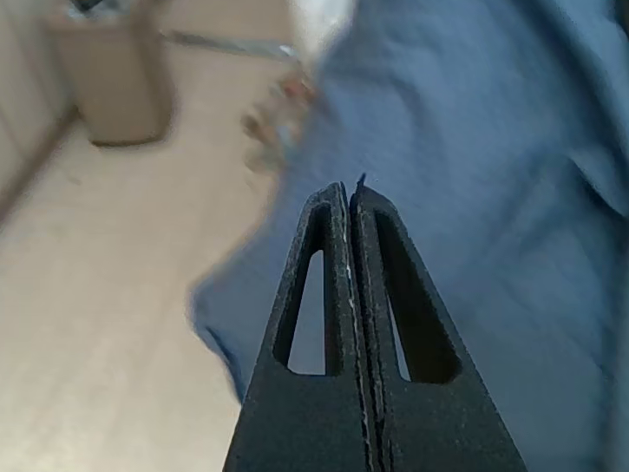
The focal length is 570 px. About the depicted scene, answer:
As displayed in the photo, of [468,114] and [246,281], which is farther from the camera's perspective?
[246,281]

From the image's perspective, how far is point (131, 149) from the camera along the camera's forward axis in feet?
4.37

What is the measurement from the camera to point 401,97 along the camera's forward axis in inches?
13.47

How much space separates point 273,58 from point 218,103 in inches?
8.18

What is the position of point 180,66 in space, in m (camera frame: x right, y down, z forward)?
(-0.356, -0.449, 1.482)

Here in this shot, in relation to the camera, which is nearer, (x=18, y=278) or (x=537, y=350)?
(x=537, y=350)

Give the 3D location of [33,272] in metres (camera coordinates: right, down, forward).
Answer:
(-0.585, 0.077, 1.158)

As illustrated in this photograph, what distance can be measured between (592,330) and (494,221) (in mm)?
72

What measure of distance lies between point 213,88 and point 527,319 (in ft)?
4.17

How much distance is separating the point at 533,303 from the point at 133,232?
1046 mm

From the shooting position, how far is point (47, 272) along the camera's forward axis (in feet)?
3.80

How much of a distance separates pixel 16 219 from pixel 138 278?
13.54 inches

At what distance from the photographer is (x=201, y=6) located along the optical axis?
1627 mm

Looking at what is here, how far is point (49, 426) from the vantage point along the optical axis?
0.98 metres

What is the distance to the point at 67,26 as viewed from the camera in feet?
3.43

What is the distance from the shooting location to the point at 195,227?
1202mm

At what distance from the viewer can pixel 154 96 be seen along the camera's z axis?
4.040 ft

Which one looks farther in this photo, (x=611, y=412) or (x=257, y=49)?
(x=257, y=49)

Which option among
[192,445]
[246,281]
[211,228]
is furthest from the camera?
[211,228]

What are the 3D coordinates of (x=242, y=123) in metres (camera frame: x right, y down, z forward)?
(-0.175, -0.270, 1.356)

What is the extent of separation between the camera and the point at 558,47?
1.029 ft

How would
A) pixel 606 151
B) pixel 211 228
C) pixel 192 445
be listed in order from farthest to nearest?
1. pixel 211 228
2. pixel 192 445
3. pixel 606 151

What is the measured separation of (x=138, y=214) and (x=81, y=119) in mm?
331
